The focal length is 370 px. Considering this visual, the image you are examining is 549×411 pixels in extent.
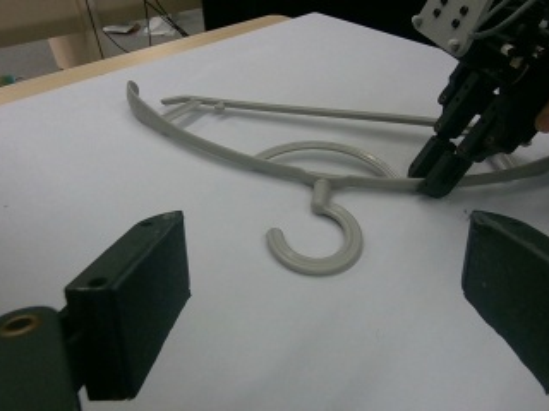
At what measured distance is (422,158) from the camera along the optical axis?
0.292 m

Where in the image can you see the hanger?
(311, 172)

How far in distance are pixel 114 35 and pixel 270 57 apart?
216.5cm

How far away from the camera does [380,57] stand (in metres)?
0.507

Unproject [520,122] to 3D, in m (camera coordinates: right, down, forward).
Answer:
(0.154, -0.052, 0.223)

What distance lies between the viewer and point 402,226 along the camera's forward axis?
0.881ft

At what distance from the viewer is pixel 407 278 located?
0.771ft

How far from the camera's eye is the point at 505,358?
7.69 inches

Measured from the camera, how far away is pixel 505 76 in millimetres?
217

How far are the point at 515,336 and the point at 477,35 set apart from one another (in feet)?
0.609

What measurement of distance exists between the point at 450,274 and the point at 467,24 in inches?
6.04

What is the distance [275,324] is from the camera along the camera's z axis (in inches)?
8.28

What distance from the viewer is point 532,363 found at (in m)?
0.073

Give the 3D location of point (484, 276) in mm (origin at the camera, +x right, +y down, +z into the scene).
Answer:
(52, 18, 88)

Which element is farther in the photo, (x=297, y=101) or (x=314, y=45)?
(x=314, y=45)

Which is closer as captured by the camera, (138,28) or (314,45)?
(314,45)

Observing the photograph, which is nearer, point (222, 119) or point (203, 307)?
point (203, 307)

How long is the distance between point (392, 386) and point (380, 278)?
2.67 inches
